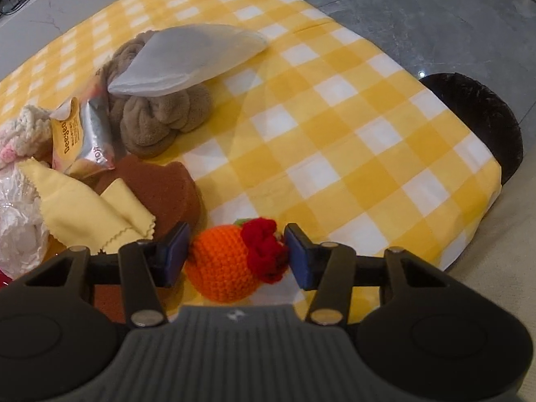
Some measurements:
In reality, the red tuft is 17 millimeters wide.
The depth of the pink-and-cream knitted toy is 220 millimeters.
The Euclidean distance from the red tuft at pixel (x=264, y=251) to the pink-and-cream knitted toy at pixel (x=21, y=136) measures 233 millimeters.
